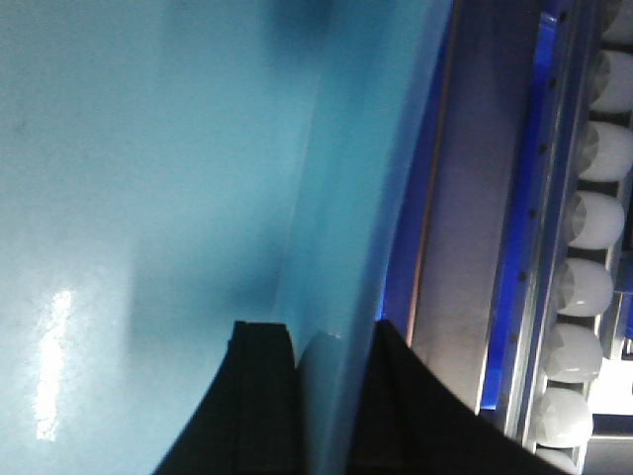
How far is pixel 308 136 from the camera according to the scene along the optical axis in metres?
0.169

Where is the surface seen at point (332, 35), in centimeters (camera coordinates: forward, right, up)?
(15.5, 0.5, 5.8)

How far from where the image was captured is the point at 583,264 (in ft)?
0.772

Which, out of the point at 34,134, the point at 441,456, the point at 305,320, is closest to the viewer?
the point at 441,456

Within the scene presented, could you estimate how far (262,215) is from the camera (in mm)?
177

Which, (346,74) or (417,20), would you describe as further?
(346,74)

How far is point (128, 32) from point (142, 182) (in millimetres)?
48

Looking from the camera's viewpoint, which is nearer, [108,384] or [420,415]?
[420,415]

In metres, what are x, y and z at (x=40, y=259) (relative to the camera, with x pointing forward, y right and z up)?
(0.165, -0.092, -0.013)

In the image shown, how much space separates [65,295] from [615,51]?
0.256 metres

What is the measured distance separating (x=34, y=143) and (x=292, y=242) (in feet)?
0.294

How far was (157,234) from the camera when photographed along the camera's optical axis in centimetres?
17.3

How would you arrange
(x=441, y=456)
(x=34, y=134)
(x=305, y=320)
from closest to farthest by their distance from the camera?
(x=441, y=456), (x=305, y=320), (x=34, y=134)

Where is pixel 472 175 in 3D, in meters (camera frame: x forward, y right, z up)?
(0.217, 0.069, 0.020)

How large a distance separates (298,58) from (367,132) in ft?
0.274

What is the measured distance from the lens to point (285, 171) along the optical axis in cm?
17.5

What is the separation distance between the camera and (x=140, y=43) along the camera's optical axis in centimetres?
15.9

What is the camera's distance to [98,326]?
6.82 inches

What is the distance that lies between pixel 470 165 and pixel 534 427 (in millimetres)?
129

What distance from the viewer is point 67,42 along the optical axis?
0.500ft

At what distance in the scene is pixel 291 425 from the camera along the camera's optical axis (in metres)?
0.078

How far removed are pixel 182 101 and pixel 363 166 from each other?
96 mm

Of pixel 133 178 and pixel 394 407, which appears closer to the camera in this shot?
pixel 394 407
